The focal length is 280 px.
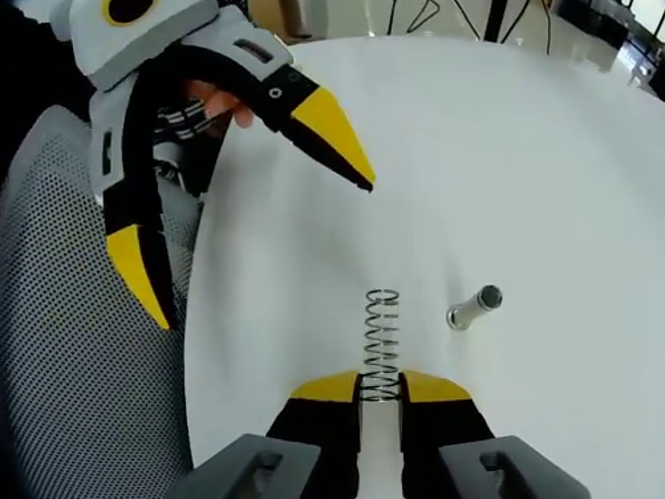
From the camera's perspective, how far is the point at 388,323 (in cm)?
17.1

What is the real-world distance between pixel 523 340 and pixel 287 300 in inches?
6.45

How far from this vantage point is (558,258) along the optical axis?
16.5 centimetres

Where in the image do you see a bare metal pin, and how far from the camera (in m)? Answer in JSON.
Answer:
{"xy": [473, 308], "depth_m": 0.125}

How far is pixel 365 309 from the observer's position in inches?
6.94

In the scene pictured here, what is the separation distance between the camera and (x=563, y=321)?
0.146 m

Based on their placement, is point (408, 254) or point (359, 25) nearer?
point (408, 254)

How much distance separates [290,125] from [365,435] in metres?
0.175

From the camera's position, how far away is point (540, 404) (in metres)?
0.128

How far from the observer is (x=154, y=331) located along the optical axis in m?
0.187

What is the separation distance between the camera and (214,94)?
13.8cm

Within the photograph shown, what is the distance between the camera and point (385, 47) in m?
0.306

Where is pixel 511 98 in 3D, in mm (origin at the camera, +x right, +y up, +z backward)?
(200, 177, -241)

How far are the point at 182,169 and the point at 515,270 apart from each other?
25.84 inches

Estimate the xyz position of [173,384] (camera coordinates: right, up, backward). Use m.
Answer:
(-0.136, -0.109, -0.186)

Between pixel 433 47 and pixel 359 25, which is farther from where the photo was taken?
pixel 359 25

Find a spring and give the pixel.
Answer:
[382, 328]

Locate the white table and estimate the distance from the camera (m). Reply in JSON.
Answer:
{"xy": [572, 177], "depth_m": 0.190}

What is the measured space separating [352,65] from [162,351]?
36.2 cm

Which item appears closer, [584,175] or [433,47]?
[584,175]
